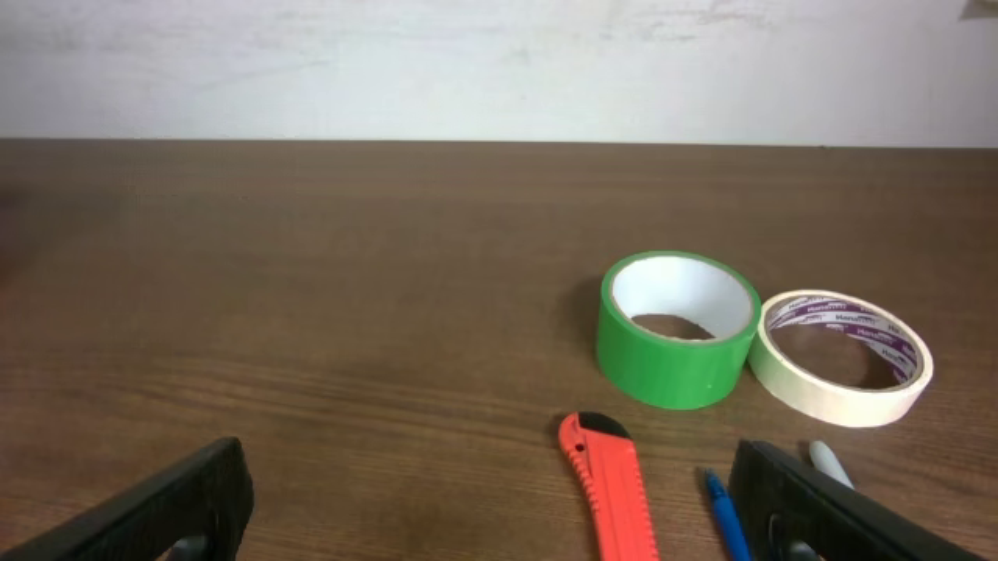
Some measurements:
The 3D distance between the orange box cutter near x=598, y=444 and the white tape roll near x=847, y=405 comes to 14 cm.
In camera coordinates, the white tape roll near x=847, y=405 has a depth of 27 cm.
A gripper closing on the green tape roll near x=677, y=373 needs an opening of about 8 cm.
